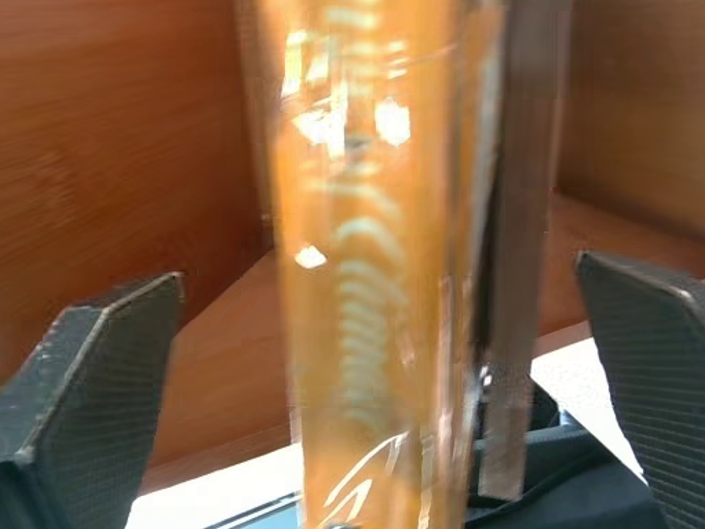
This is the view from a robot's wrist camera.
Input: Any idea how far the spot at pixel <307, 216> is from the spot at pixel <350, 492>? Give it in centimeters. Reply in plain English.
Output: distance from the spot at pixel <307, 216> to the spot at pixel <350, 492> is roughly 4.6 centimeters
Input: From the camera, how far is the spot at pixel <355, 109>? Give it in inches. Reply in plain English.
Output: The spot at pixel <355, 109> is at a depth of 2.7 inches.
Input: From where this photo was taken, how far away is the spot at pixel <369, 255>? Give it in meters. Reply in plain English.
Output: The estimated depth of the spot at pixel <369, 255> from the camera is 0.071 meters.
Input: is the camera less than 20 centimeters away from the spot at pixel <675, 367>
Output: yes
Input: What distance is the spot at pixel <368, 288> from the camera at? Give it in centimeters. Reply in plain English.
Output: From the viewpoint of this photo, the spot at pixel <368, 288> is 7.3 centimeters away.
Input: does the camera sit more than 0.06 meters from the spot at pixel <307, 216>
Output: yes
